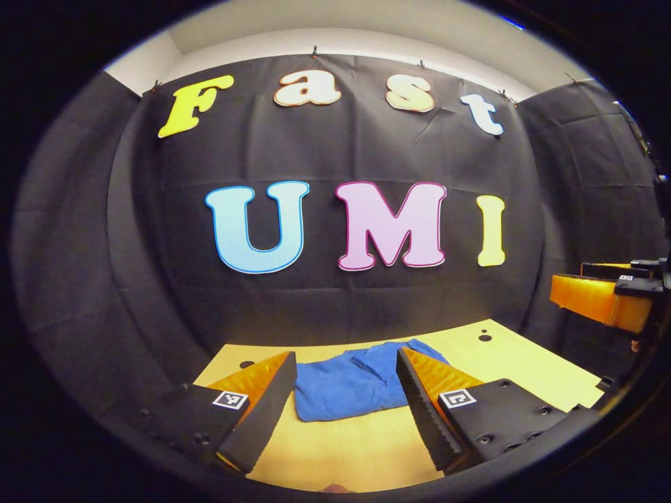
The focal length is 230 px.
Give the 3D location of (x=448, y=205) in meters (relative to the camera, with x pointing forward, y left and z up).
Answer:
(0.642, -0.361, 0.170)

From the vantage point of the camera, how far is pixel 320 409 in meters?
0.365

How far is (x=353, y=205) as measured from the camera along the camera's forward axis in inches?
25.65

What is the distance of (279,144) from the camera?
0.621 metres

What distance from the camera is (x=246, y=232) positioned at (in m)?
0.647

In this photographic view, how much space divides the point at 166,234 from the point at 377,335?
0.863 metres

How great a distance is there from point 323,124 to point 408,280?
638mm

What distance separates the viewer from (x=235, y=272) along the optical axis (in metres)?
0.674

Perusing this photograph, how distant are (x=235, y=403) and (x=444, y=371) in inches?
4.14

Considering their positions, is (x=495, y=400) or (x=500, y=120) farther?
(x=500, y=120)

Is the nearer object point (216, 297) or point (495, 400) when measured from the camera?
point (495, 400)

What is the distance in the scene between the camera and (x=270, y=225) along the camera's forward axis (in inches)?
25.59

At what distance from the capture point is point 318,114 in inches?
24.09

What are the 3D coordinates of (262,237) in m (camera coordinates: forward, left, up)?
(0.653, 0.222, 0.050)

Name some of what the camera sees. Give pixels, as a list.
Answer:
- blue cloth garment (355, 381)
- pale yellow wooden tabletop (344, 447)

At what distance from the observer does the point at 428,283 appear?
0.680m

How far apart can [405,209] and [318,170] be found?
11.63 inches
